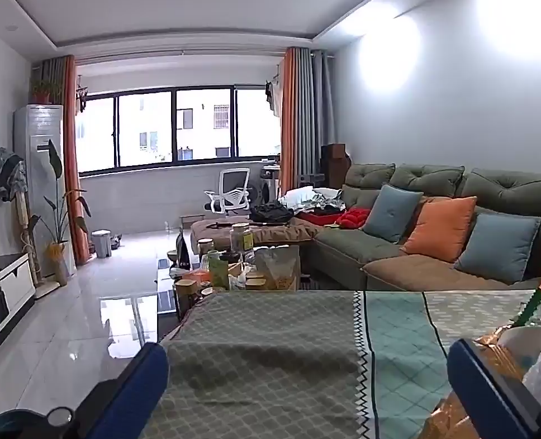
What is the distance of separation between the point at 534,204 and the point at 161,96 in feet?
15.723

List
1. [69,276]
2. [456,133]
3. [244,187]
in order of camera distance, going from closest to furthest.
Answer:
[456,133]
[69,276]
[244,187]

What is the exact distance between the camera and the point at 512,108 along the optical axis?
1.657m

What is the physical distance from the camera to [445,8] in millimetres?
2069

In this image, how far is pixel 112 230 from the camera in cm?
449.2

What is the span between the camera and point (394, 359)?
0.298 m

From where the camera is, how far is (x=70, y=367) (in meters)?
1.442

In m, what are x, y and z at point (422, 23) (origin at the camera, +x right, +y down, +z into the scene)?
(1.206, -1.681, 2.351)

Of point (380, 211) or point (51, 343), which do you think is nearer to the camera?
point (51, 343)

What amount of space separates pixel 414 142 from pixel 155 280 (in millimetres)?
2448

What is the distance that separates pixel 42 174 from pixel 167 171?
7.123 feet

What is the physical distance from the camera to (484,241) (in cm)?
146.5

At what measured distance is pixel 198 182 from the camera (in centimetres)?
489.5

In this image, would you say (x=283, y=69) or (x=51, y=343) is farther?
(x=283, y=69)

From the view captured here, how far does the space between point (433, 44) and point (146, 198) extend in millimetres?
4003

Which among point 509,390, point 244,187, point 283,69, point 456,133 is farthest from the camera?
point 244,187

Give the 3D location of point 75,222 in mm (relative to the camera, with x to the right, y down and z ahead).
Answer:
(-2033, -4, 3177)

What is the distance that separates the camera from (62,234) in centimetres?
293.5

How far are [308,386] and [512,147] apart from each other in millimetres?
2100

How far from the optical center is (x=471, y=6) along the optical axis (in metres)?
1.814

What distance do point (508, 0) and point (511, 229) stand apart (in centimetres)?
155.8

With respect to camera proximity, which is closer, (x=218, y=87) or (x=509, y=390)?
(x=509, y=390)

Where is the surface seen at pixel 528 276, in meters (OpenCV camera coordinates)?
(1.177, 0.246, 1.244)
